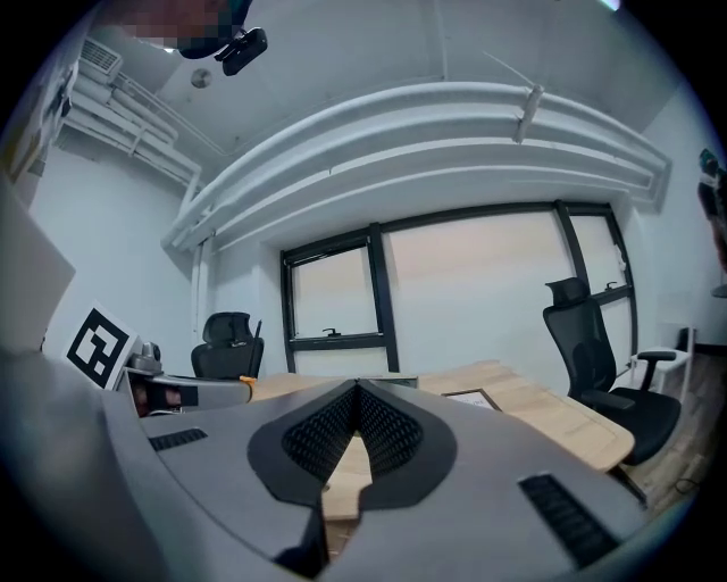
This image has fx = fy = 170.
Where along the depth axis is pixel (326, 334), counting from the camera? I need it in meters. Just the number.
1.348
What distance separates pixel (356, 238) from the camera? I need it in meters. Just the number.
1.311
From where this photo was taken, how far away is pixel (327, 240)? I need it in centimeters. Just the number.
138.7
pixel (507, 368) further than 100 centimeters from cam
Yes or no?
No
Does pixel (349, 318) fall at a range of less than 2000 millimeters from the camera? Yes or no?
Yes
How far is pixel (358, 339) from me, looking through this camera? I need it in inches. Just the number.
48.7
